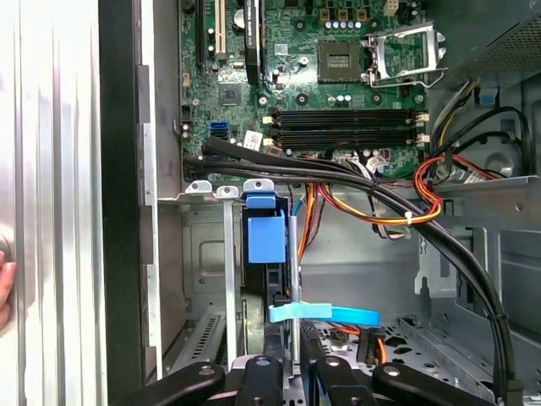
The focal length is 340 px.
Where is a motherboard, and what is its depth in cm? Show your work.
Position in the image: (275, 82)
Endpoints: (181, 87), (425, 89)
Size in the image = √((425 − 181)² + (89 − 87)²) = 244 px
Real size ≈ 24.4 cm
Depth = focal length × real size / size in the image = 340 × 24.4 / 244 = 34.0 cm
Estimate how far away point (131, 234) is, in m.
0.173
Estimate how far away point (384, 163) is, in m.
0.316
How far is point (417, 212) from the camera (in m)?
0.258
